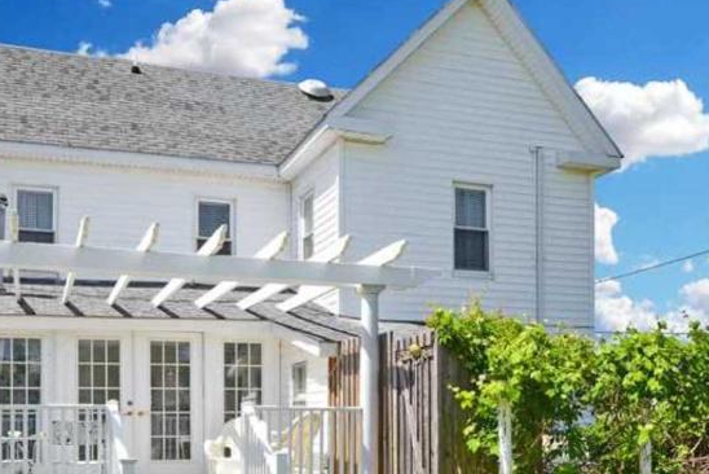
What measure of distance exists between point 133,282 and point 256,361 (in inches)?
94.0

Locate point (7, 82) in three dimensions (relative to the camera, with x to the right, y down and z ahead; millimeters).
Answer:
(-5969, -2655, 16351)

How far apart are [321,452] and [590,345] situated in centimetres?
353

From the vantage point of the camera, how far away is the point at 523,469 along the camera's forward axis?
8.58m

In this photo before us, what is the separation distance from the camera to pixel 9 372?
518 inches

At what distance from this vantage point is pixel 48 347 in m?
13.3

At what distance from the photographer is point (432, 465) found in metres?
9.36

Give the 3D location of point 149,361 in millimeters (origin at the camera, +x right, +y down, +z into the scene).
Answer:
(-2978, 1813, 13791)

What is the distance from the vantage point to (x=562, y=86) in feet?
54.3

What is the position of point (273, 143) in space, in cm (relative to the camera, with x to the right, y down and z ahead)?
(-144, -166, 1699)

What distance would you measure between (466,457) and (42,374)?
6.79 m

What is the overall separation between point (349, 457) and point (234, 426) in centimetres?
209

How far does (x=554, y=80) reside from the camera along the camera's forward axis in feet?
54.2

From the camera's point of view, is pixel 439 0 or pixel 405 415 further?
pixel 439 0

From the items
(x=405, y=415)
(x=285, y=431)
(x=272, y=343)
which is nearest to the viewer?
(x=405, y=415)

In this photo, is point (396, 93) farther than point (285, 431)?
Yes

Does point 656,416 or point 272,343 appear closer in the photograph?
point 656,416

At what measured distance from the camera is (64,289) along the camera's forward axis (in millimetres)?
13345

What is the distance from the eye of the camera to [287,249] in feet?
53.9

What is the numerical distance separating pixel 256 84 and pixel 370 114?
463cm

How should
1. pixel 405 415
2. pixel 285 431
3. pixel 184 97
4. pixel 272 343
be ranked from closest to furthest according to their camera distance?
1. pixel 405 415
2. pixel 285 431
3. pixel 272 343
4. pixel 184 97

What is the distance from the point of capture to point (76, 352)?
44.2ft

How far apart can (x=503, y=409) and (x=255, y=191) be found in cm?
887
